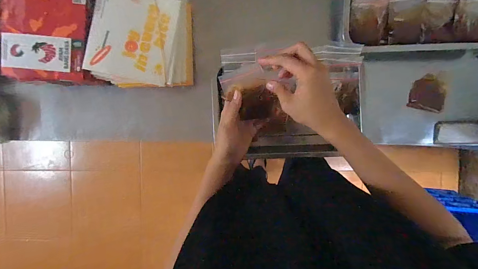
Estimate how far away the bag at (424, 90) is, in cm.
55.3
